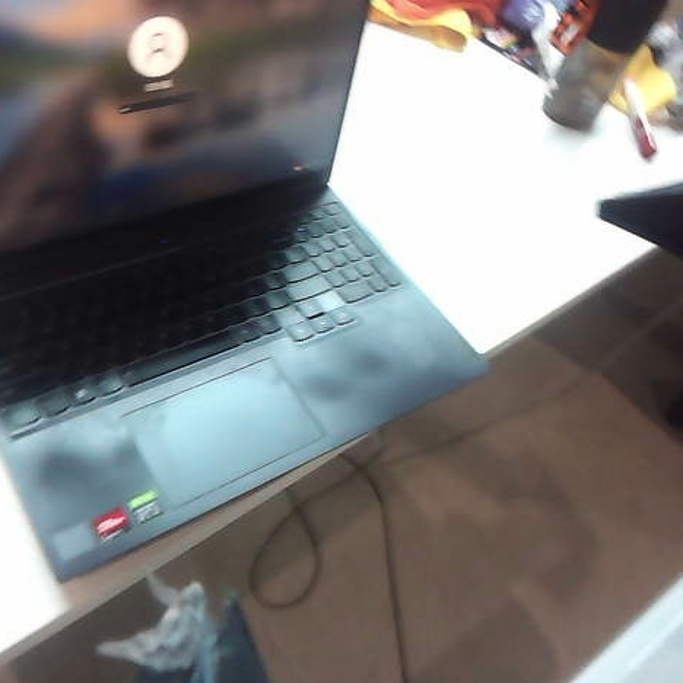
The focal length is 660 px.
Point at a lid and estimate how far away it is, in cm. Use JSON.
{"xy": [623, 22], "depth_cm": 71.3}
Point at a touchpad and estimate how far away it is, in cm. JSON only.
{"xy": [206, 437], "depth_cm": 44.9}
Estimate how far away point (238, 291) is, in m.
0.534
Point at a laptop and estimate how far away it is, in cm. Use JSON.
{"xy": [177, 321], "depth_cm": 50.4}
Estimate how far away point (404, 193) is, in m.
0.681
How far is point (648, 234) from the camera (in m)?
0.388
